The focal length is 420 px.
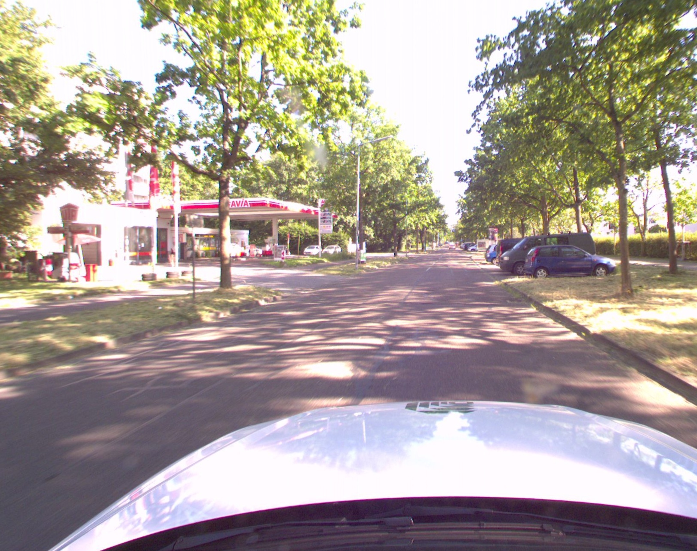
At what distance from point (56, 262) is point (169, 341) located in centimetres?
1736

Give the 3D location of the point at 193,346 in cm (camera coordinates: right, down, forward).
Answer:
(-255, 118, 805)

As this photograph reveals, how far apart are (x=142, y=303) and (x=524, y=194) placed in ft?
119

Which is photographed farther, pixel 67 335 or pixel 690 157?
pixel 690 157

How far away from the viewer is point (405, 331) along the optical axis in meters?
7.52

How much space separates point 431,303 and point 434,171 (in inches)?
1650

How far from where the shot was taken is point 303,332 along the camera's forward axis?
8.35 meters

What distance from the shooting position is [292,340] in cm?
768

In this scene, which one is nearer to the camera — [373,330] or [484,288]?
[373,330]

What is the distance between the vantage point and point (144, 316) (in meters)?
10.7

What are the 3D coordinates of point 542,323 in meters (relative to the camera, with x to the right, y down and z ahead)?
(3.81, 0.95, 7.66)

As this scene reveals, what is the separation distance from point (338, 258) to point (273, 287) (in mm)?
25735

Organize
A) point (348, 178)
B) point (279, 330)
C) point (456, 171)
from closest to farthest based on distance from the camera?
point (279, 330) < point (348, 178) < point (456, 171)

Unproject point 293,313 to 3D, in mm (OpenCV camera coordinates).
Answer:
(-1261, 933, 11350)

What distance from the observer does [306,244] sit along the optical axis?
64.7 metres

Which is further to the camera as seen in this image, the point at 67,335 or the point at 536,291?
the point at 536,291

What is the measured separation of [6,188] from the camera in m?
18.9

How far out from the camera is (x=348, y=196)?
3576 cm

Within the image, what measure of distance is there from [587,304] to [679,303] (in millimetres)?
2156

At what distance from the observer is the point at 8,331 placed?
978 cm

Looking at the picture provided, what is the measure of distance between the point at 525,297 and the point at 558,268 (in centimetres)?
591

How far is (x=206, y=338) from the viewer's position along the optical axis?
881cm

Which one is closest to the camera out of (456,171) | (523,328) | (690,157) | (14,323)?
(523,328)
